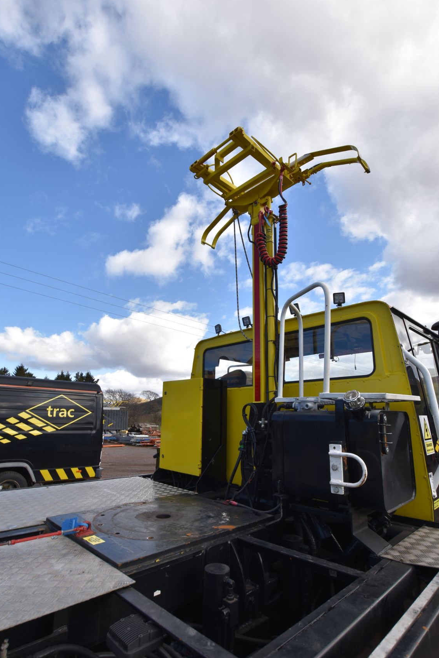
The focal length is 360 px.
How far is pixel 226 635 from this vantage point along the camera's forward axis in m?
1.55

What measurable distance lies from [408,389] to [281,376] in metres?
0.92

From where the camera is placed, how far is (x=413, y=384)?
9.07 ft

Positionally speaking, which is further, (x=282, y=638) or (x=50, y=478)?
(x=50, y=478)

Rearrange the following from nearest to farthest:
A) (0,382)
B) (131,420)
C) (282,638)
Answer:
(282,638) → (0,382) → (131,420)

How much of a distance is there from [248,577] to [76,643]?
0.98 meters

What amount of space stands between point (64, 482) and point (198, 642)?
28.1 feet

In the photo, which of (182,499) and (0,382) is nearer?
(182,499)

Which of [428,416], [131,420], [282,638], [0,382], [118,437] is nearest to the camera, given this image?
[282,638]

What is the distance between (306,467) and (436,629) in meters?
0.98

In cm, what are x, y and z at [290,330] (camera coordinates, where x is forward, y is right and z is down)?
(361, 71, 2)

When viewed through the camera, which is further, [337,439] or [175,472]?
[175,472]

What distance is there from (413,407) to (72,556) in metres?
2.25

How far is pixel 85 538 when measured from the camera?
1903 millimetres

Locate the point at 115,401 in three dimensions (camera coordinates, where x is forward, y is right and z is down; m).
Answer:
(49.13, -14.11, 9.97)

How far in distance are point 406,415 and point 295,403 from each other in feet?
2.40

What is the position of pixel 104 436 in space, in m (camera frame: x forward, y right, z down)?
(23.99, -7.62, 7.16)

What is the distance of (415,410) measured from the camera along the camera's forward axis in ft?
8.16

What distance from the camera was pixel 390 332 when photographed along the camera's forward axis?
2833 millimetres

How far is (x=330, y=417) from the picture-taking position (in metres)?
2.25

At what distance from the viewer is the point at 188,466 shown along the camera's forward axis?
11.4ft

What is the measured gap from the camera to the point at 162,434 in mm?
3869

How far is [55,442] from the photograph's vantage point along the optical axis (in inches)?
327
